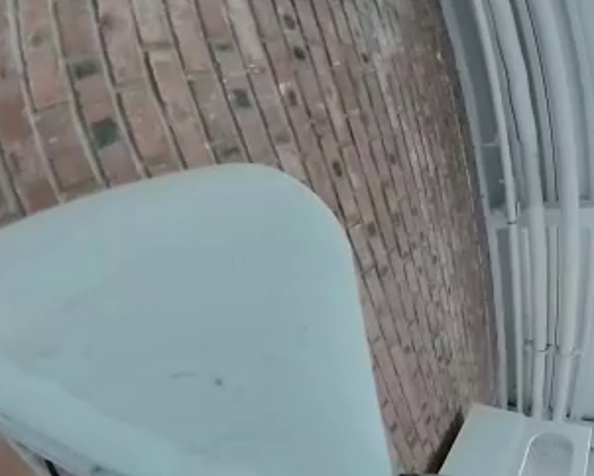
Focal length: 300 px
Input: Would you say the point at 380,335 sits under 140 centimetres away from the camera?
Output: yes
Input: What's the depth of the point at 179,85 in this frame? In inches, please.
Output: approx. 19.8 inches
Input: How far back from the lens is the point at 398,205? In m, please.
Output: approx. 0.851 metres
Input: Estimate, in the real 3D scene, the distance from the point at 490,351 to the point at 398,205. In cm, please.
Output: approx. 122.1 centimetres
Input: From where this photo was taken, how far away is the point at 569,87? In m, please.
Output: approx. 1.121 metres
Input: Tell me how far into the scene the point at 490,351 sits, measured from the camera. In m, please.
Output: approx. 1.389 metres
